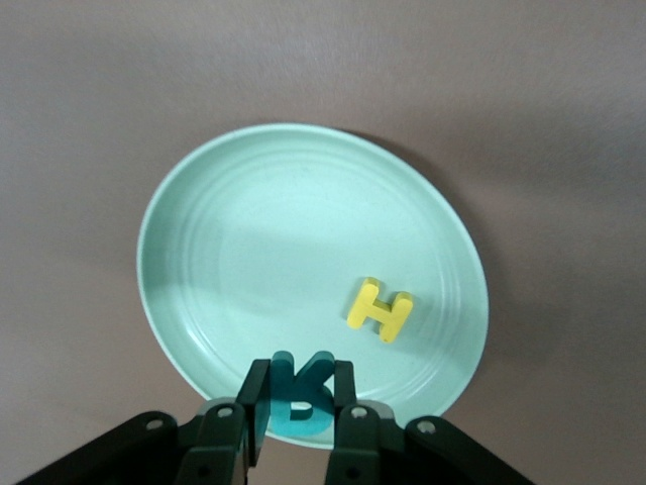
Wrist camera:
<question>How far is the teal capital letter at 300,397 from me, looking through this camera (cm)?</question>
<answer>14.8</answer>
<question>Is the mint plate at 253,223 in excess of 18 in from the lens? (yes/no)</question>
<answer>No.</answer>
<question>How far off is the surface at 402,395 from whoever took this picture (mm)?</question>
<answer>236</answer>
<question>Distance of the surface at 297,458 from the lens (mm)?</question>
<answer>297</answer>
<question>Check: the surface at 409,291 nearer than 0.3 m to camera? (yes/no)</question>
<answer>Yes.</answer>
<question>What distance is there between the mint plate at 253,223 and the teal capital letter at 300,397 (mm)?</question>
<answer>113</answer>
